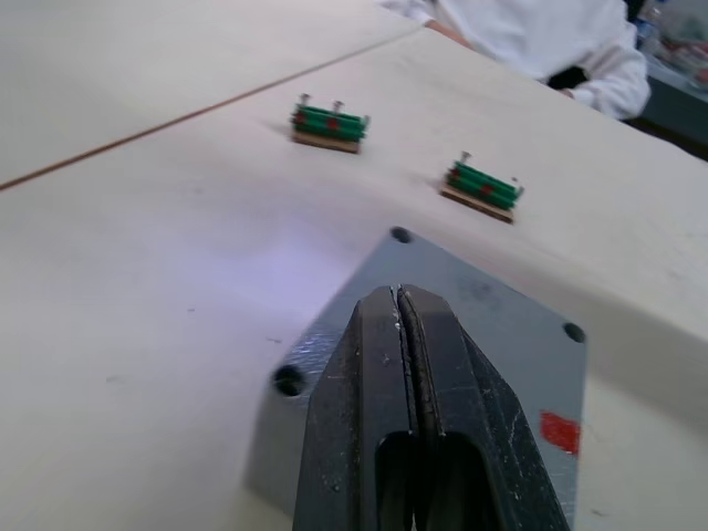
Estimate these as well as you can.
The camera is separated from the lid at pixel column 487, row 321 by thirteen centimetres.
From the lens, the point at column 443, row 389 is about six centimetres away.
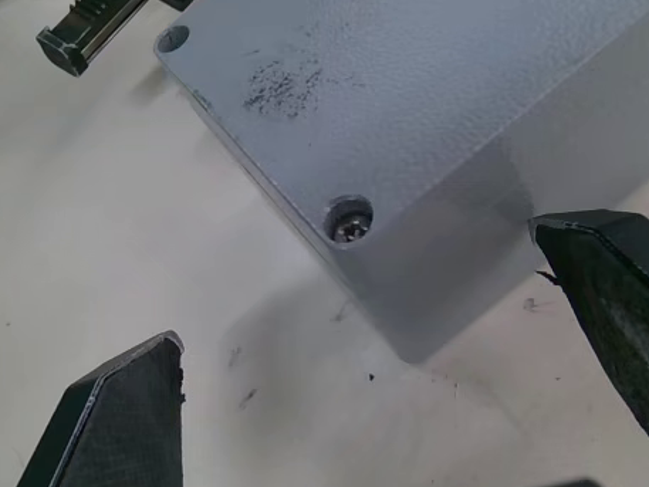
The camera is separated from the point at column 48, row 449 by seven centimetres.
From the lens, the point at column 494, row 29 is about nine centimetres away.
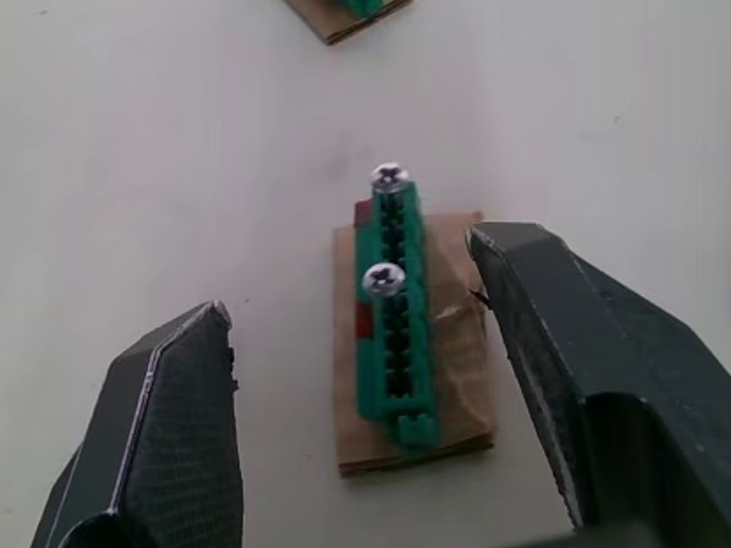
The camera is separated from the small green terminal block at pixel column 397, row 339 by ten centimetres.
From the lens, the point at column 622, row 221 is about thirteen centimetres away.
